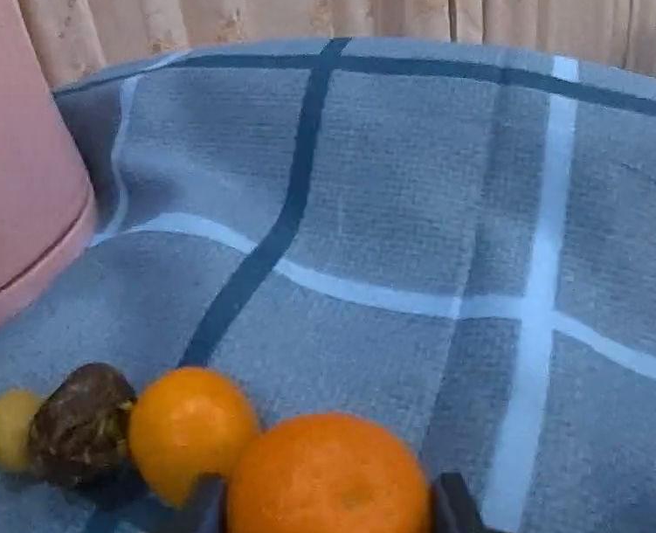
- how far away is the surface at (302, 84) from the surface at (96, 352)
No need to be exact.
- Roughly 14 cm.
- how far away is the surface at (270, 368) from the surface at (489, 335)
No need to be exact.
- Roughly 7 cm.
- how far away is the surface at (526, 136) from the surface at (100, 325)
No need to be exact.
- Roughly 18 cm.
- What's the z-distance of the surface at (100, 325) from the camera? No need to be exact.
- Roughly 19 cm.
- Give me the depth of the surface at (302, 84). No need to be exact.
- The depth is 23 cm.
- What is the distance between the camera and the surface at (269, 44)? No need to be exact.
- Maybe 26 cm.
